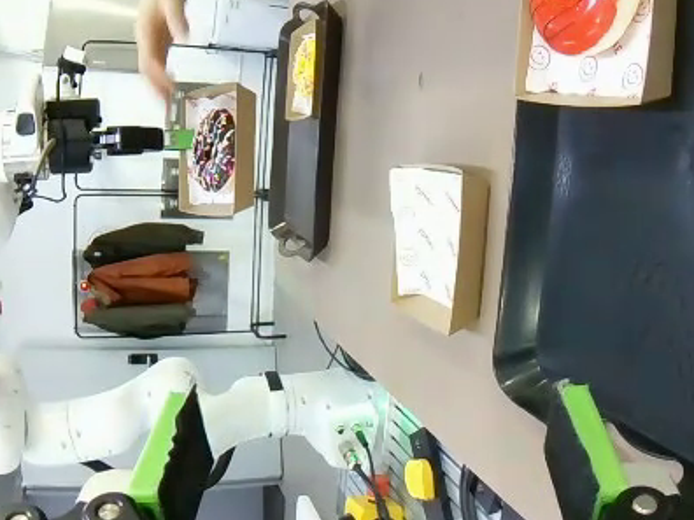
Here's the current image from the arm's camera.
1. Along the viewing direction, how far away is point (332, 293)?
Point (332, 293) sits about 91.8 cm away.
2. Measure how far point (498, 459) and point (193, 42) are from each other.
Roughly 436.6 cm in a straight line.
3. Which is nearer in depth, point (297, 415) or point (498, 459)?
Point (498, 459), it seems.
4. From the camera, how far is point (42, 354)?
Roughly 427.6 cm from the viewpoint.
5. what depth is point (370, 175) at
Around 78.2 cm.
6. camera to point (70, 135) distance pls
I'd say 67.3 cm.
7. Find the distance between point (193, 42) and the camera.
It's 432.6 cm away.
